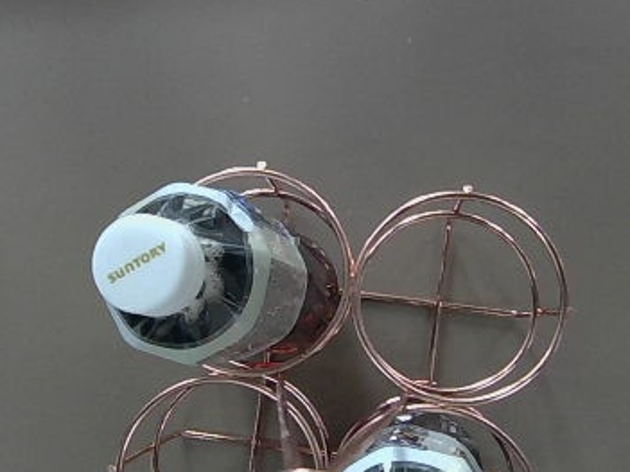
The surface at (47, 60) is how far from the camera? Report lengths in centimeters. 48.0 cm from the camera.
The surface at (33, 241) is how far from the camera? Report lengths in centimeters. 47.0 cm from the camera.
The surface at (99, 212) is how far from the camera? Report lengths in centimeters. 46.9 cm from the camera.
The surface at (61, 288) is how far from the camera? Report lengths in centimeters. 46.6 cm from the camera.
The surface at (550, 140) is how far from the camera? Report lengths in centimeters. 45.8 cm from the camera.
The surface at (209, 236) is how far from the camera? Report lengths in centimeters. 28.1 cm from the camera.
